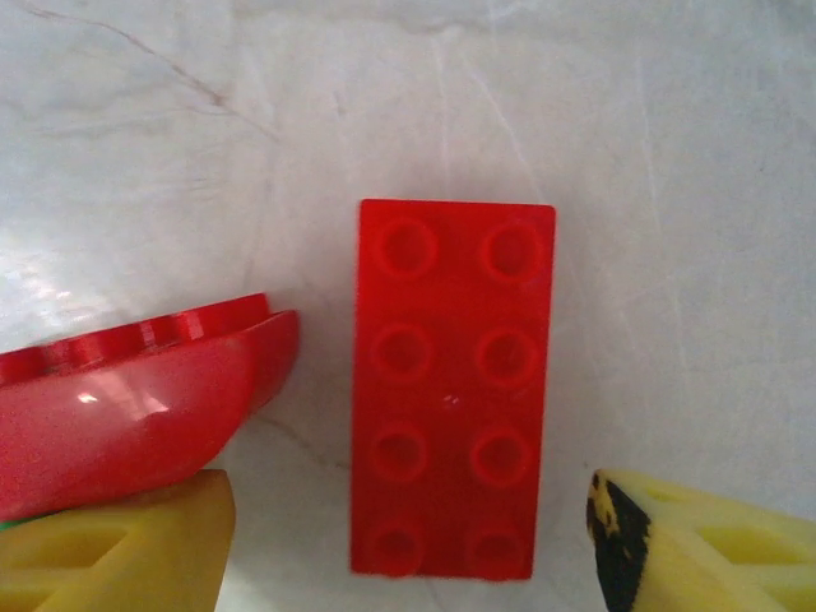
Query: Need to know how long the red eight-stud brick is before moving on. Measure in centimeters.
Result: 6.1 cm
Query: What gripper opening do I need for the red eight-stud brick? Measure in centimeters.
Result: 3.1 cm
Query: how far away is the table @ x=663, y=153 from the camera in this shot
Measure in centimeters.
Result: 9.6 cm
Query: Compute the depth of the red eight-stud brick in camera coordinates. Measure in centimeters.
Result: 8.0 cm
